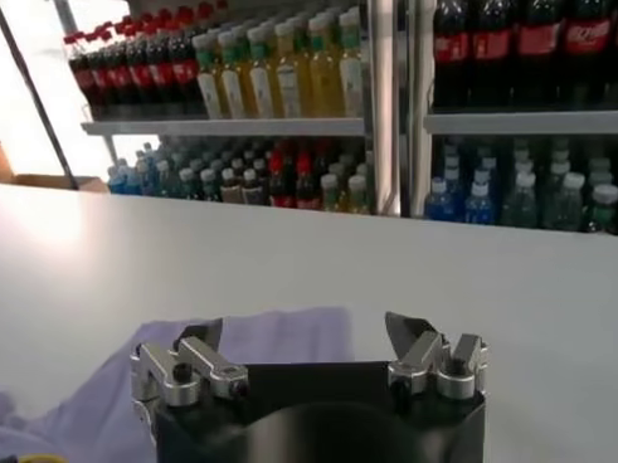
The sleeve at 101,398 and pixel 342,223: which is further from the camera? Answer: Pixel 342,223 sits farther back.
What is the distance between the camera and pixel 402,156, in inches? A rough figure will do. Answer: It's about 33 inches away.
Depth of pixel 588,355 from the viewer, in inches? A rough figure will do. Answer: Its depth is about 9 inches.
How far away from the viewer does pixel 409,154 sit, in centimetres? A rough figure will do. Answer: Maybe 86 centimetres.
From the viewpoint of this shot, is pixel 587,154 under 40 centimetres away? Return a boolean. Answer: false
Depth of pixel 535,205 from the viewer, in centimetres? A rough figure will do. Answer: 85 centimetres, roughly.
